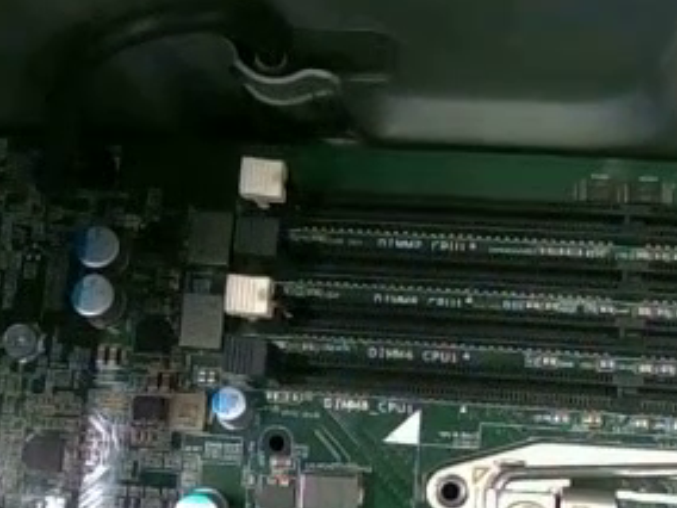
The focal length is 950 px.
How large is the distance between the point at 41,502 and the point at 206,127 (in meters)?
0.076

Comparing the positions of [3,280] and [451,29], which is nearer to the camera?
[451,29]

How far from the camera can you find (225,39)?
0.152 metres

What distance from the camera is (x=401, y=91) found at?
169mm

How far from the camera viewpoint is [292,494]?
0.166m

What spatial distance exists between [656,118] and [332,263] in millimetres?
62

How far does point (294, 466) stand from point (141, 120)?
0.228ft

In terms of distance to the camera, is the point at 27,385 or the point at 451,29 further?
the point at 27,385

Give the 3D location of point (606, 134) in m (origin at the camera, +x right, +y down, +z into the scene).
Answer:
(0.048, -0.021, 0.175)

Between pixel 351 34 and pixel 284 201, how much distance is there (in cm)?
3.0

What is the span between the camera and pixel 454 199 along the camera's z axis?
177mm

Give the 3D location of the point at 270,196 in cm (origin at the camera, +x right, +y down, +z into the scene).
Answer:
(-1.1, -0.9, 16.2)

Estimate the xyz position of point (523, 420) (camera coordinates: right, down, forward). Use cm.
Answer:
(3.3, 3.0, 16.7)

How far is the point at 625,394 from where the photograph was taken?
0.543ft

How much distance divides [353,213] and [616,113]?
0.049 metres

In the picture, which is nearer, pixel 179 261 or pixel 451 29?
pixel 451 29

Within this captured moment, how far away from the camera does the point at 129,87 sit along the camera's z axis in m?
0.168

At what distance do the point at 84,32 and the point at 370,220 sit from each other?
0.193ft

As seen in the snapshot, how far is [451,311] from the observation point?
0.172m

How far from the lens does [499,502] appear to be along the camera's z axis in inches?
6.30

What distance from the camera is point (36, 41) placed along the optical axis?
15.5cm
